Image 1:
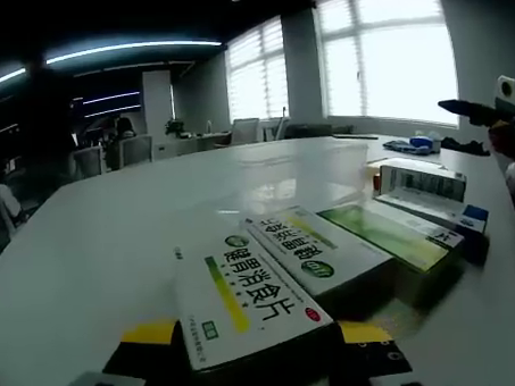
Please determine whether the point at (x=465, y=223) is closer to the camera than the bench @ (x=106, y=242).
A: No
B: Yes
B
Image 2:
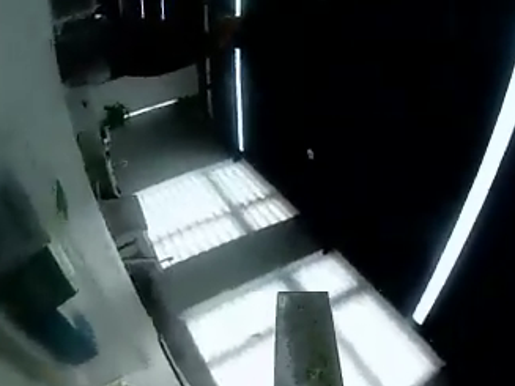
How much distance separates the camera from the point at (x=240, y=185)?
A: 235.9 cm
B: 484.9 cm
B
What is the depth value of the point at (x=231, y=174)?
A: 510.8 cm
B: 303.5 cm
A
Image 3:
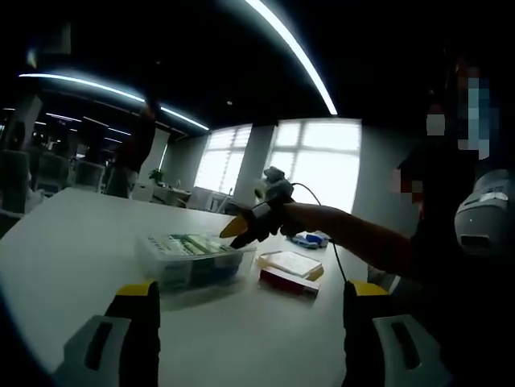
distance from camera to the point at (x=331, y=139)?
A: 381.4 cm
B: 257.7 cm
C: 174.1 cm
B
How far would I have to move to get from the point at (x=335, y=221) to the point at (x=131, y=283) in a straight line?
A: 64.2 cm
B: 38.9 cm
B
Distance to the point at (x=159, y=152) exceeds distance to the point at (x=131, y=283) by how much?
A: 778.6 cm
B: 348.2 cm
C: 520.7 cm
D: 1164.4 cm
C
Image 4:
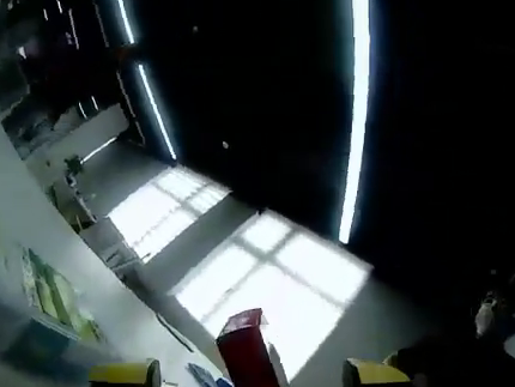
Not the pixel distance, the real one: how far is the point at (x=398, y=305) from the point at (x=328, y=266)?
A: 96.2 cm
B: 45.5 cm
A
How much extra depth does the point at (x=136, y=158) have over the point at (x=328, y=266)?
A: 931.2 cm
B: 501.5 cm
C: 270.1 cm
C
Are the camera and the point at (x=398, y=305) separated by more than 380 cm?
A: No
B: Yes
A
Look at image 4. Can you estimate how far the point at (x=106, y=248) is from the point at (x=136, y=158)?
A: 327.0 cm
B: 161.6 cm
A
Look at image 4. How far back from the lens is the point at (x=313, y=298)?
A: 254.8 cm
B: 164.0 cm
A
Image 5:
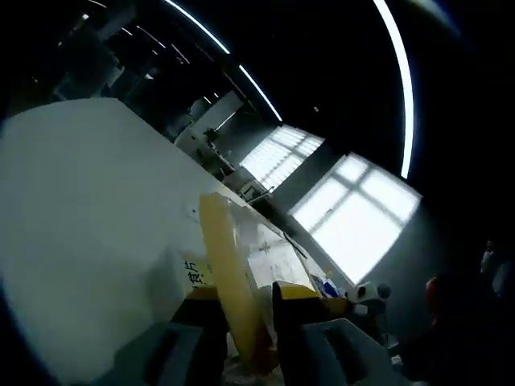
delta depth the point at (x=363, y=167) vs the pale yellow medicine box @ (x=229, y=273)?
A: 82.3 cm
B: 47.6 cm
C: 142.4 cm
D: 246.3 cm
D
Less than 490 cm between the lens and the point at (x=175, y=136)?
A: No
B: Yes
B
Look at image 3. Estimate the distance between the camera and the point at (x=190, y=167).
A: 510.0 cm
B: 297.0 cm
A
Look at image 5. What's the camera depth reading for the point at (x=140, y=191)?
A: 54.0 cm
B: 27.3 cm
B
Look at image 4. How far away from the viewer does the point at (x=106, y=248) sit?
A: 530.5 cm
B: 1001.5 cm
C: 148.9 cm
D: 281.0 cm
D
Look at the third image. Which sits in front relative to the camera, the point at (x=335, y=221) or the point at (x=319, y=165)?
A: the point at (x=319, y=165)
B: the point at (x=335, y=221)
B
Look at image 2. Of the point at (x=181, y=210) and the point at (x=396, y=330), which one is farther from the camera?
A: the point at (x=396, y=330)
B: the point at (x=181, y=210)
B
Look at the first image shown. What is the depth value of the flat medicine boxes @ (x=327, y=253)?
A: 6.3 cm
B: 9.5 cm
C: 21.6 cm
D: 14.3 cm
D
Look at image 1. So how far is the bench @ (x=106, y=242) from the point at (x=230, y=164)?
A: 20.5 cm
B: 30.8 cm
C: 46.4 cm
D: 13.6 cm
C
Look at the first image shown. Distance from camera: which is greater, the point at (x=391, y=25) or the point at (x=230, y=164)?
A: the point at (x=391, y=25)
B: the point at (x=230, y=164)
A
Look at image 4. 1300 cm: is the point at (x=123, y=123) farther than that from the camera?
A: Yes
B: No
B
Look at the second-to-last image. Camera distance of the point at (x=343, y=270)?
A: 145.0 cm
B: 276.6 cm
B
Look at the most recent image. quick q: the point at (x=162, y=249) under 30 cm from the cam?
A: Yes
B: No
A
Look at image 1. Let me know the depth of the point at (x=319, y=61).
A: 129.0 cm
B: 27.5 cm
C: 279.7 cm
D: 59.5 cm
C
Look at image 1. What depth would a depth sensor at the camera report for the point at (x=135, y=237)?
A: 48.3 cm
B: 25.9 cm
B
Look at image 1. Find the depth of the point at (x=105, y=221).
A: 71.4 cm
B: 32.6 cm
B
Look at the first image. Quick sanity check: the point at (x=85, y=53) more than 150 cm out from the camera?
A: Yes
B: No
A
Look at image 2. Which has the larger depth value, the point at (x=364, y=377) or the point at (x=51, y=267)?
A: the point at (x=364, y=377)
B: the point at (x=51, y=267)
A
